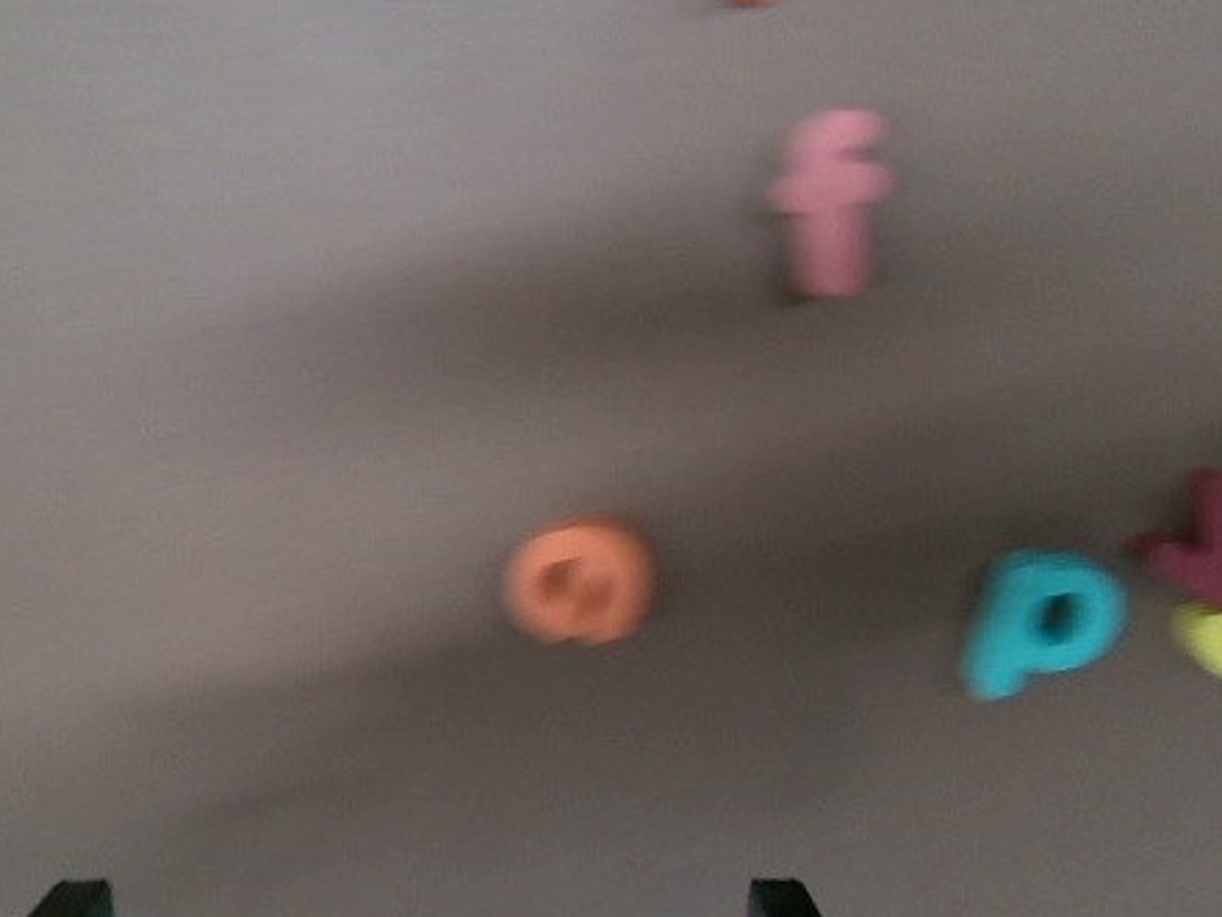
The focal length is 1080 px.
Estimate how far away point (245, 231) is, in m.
0.205
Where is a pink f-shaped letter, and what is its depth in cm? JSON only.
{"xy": [827, 203], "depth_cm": 19.6}
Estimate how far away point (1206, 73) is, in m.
0.195
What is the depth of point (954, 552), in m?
0.223
